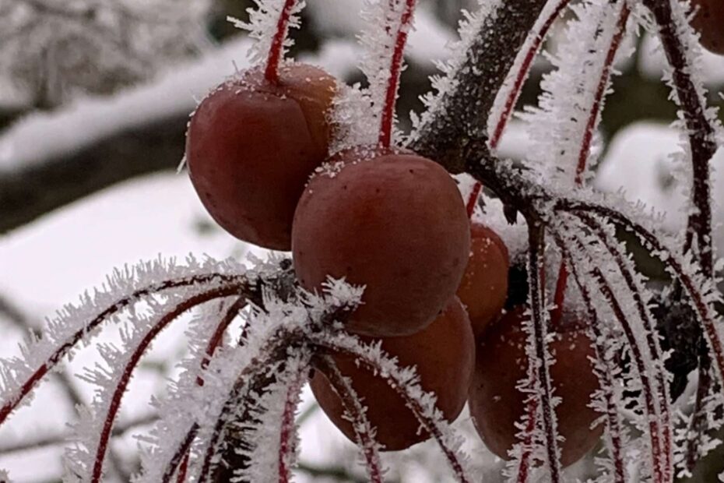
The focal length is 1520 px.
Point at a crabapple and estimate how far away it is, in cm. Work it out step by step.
Position in the image: (384, 237)
Endpoints: (334, 157), (434, 318)
Apparent size = √((434 − 334)² + (318 − 157)²) = 190 px
Real size ≈ 2.0 cm
Distance = focal length × real size ÷ apparent size = 1520 × 2.0 ÷ 190 = 16.0 cm
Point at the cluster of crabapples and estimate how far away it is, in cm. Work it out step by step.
Position in the image: (379, 253)
Endpoints: (214, 91), (575, 459)
Apparent size = √((575 − 214)² + (459 − 91)²) = 516 px
Real size ≈ 5.7 cm
Distance = focal length × real size ÷ apparent size = 1520 × 5.7 ÷ 516 = 16.8 cm
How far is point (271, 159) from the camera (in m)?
0.167
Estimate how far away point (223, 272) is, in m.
0.176
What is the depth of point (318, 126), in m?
0.169
